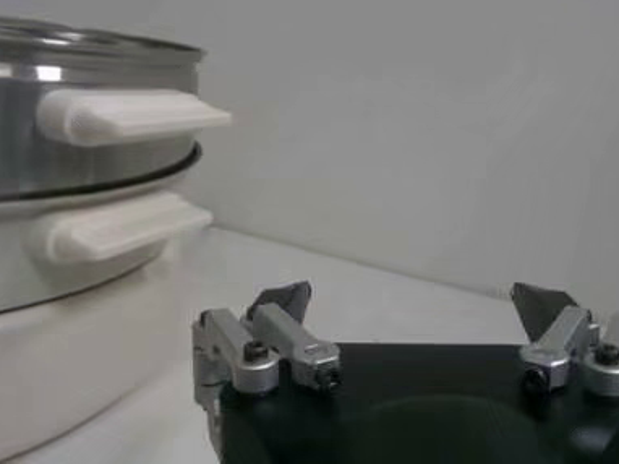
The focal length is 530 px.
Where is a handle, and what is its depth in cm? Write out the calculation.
Location: (85, 116)
Edges: (38, 118), (230, 118)
Apparent size = 230 − 38 = 192 px
True size ≈ 9.2 cm
Depth = focal length × true size / apparent size = 530 × 9.2 / 192 = 25.4 cm
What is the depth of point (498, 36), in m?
0.530
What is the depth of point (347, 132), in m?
0.591
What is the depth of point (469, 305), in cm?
54.0
